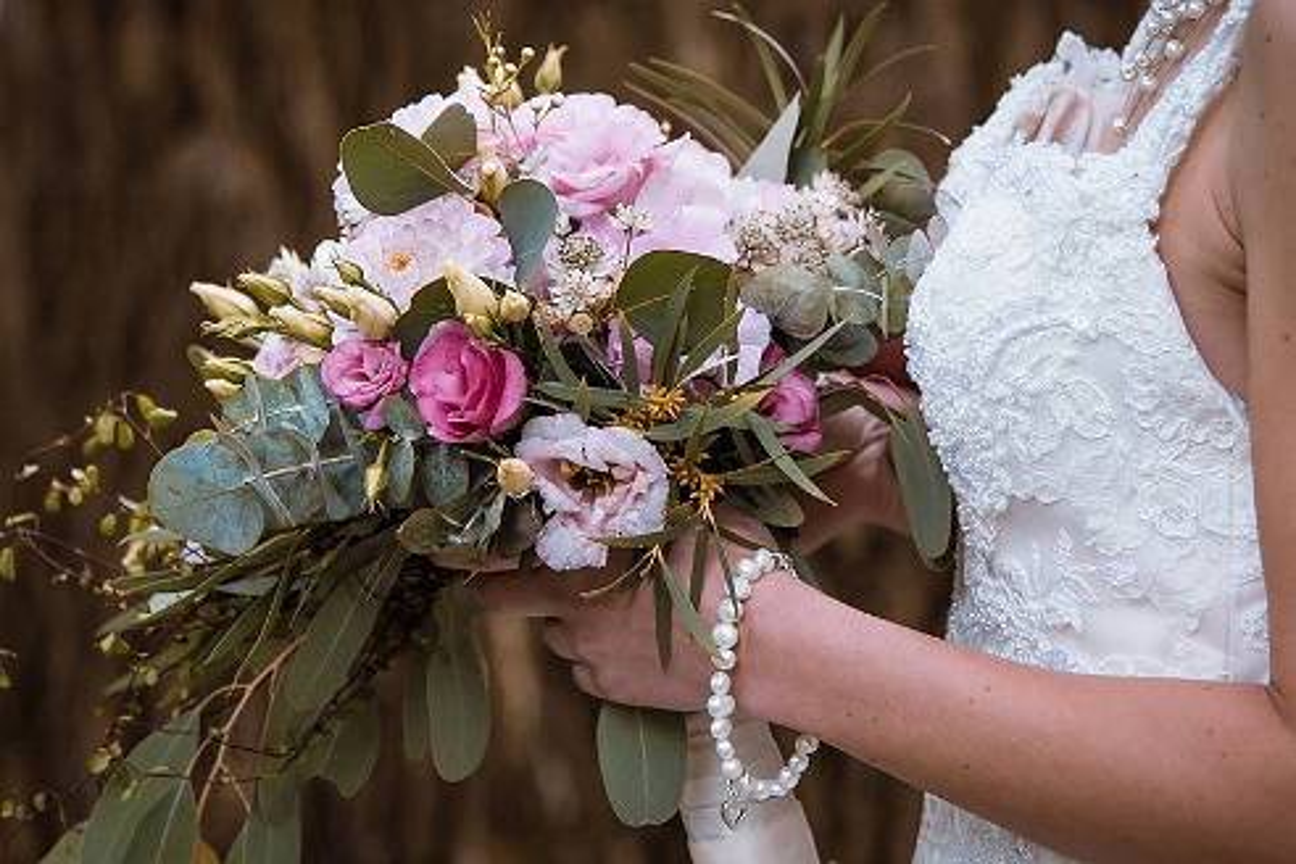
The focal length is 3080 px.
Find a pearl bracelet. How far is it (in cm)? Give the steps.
Pixel: (725, 702)
Opposite edges: (736, 825), (738, 562)
Span in the image = √((738 − 736)² + (825 − 562)²) = 263 px
Actual span ≈ 9.5 cm
Depth = focal length × actual span ÷ span in the image = 3080 × 9.5 ÷ 263 = 111.3 cm
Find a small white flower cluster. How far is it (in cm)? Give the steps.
Pixel: (807, 227)
Opposite edges: (736, 241), (873, 214)
Span in the image = √((873 − 736)² + (241 − 214)²) = 140 px
Actual span ≈ 5.3 cm
Depth = focal length × actual span ÷ span in the image = 3080 × 5.3 ÷ 140 = 116.6 cm
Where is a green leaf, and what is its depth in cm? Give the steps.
Pixel: (457, 688)
Opposite edges: (457, 586), (459, 781)
Span in the image = √((459 − 457)² + (781 − 586)²) = 195 px
Actual span ≈ 7.4 cm
Depth = focal length × actual span ÷ span in the image = 3080 × 7.4 ÷ 195 = 116.9 cm
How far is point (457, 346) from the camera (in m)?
1.074
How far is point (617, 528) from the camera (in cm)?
107.1
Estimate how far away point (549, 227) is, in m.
1.082
